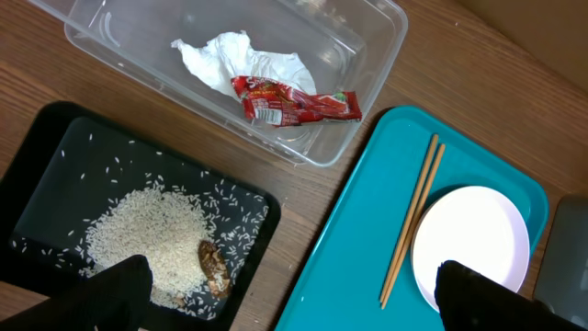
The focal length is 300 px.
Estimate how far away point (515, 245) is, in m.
0.43
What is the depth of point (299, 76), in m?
0.36
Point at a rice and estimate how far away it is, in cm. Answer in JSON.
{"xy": [153, 226], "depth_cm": 34.7}
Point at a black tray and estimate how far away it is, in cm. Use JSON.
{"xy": [39, 173], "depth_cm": 32.4}
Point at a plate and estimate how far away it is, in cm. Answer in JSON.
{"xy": [472, 233], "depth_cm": 42.6}
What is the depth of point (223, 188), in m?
0.36
